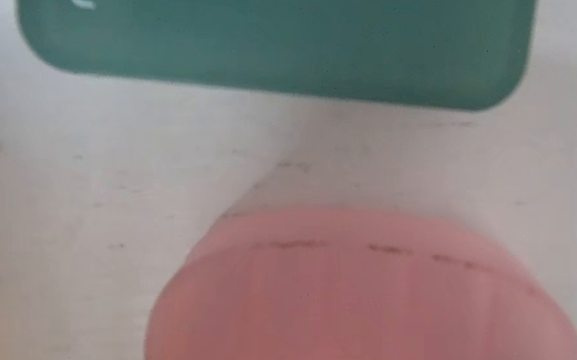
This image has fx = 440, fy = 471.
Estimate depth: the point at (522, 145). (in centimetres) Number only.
7.4
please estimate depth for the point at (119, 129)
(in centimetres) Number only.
8.3
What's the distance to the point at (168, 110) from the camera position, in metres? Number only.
0.081
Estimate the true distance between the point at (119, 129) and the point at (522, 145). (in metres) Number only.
0.073
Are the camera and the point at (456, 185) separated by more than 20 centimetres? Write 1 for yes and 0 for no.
0
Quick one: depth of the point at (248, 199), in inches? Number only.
3.3
